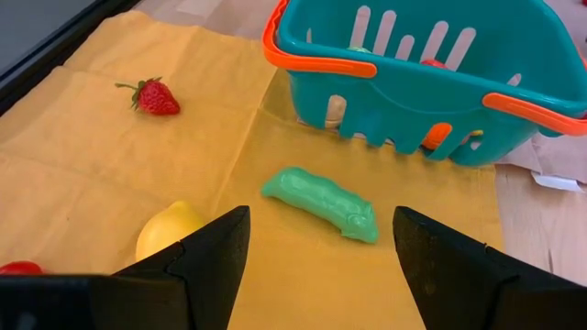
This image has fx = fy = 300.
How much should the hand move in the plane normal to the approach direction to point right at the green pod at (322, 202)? 0.01 m right, 0.04 m down
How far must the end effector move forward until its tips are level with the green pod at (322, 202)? 0.09 m
